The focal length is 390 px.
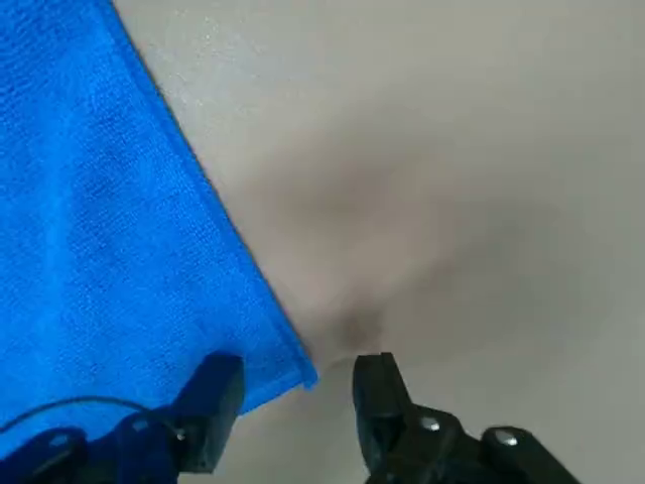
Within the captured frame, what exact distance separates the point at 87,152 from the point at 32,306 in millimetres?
70

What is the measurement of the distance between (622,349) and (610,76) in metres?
0.12

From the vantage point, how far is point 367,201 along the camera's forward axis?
0.15 m

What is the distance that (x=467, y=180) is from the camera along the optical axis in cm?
15.2

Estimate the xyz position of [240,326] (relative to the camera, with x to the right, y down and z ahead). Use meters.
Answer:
(-0.036, 0.034, 0.165)

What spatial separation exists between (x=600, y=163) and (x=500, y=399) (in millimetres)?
111

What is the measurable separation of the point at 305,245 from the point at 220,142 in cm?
5.1

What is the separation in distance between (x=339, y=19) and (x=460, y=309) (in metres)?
0.12

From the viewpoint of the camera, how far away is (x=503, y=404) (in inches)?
7.10

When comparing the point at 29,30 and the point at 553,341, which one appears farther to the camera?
the point at 553,341

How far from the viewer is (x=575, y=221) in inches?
6.21

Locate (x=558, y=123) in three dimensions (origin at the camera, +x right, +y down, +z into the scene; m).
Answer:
(0.089, -0.047, 0.147)

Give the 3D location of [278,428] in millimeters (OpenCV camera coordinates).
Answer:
(-22, 84, 180)

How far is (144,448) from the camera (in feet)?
0.29

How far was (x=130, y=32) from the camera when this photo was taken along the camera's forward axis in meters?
0.14

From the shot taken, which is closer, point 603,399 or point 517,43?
point 517,43

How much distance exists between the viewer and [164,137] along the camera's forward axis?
143 millimetres

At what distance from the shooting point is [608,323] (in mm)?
171

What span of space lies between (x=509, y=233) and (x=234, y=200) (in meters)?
0.11

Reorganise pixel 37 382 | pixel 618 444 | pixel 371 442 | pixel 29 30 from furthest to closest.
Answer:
pixel 618 444 > pixel 37 382 > pixel 29 30 > pixel 371 442

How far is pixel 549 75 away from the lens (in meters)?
0.14

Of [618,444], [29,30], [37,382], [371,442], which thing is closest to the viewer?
[371,442]

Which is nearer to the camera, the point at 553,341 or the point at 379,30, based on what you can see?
the point at 379,30
